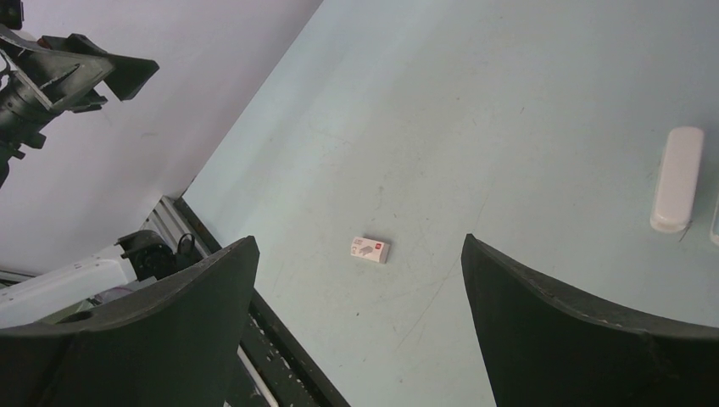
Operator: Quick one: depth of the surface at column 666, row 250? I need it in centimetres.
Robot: The surface at column 666, row 250 sits about 36.9 cm away.
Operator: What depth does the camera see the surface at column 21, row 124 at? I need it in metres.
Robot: Maybe 0.464 m.
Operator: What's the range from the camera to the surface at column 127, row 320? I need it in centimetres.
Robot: About 7.0 cm from the camera.
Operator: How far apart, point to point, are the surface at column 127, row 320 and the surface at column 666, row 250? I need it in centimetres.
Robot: 46.6 cm
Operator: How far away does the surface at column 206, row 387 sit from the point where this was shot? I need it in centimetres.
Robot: Around 10.0 cm.
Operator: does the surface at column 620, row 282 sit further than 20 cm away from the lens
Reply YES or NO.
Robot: YES
